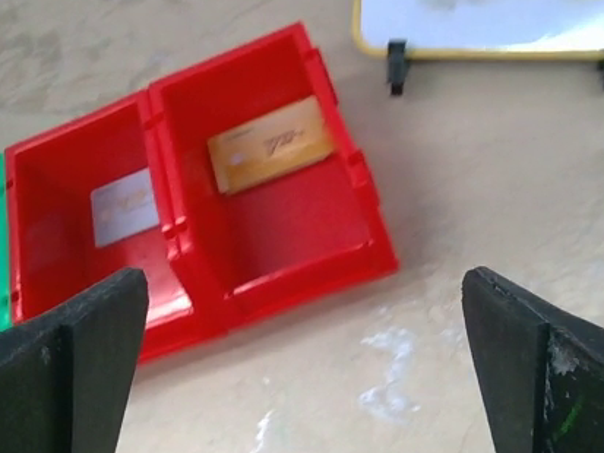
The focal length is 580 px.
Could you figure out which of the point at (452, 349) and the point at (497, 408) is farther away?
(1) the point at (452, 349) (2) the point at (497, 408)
(1)
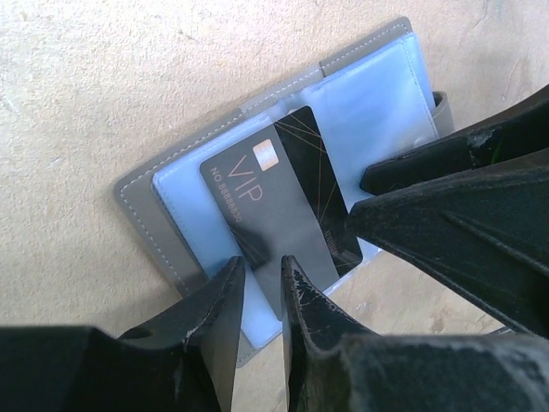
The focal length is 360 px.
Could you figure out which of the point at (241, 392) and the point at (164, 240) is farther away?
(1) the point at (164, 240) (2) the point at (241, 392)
(2)
